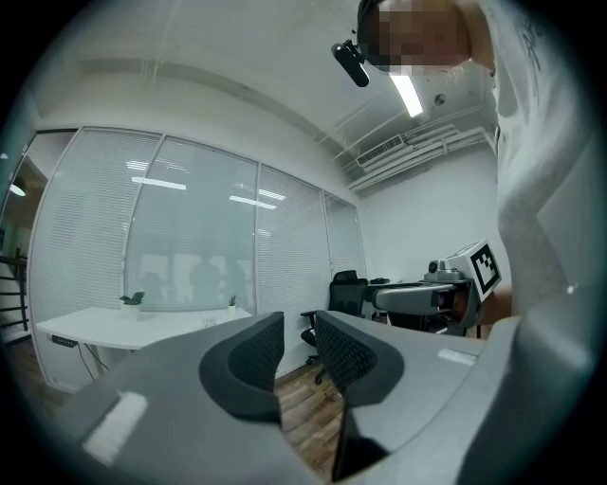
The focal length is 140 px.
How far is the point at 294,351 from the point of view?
129.2cm

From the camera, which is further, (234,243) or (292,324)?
(292,324)

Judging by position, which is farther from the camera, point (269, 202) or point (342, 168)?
point (342, 168)

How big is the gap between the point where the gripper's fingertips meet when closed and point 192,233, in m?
1.24

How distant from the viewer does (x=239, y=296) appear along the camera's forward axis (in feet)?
3.65

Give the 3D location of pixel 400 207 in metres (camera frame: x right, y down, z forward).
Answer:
(1.838, -0.633, 2.361)

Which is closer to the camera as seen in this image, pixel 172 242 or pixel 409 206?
pixel 172 242

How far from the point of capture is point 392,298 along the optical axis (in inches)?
4.91

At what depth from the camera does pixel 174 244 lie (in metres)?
0.86

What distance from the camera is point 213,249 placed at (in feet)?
3.48

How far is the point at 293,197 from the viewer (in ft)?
5.76

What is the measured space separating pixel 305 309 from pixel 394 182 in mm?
2838

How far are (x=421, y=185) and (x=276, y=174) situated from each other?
8.409 feet

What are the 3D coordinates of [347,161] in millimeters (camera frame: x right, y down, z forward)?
(970, -1761, 2828)

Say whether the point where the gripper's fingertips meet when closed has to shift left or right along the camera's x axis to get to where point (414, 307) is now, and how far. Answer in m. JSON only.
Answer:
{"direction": "right", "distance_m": 0.101}

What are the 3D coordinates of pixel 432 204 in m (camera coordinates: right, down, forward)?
(2.244, -0.651, 1.954)

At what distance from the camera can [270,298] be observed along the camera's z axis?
50.54 inches

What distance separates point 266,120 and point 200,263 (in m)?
2.12

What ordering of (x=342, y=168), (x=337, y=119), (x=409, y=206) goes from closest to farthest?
1. (x=337, y=119)
2. (x=409, y=206)
3. (x=342, y=168)

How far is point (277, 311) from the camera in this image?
4.241 feet

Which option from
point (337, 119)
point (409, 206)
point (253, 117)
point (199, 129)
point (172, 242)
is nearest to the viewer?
point (172, 242)

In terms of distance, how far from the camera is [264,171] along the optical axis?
153.3 cm

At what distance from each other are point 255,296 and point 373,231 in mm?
2450

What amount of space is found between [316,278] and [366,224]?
1.77 meters

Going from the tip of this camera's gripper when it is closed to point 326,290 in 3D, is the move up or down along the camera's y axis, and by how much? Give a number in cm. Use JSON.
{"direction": "down", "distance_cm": 58.9}

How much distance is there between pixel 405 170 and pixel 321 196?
1.91m

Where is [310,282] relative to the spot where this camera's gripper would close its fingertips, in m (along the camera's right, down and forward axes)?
(0.076, 0.437, 1.529)
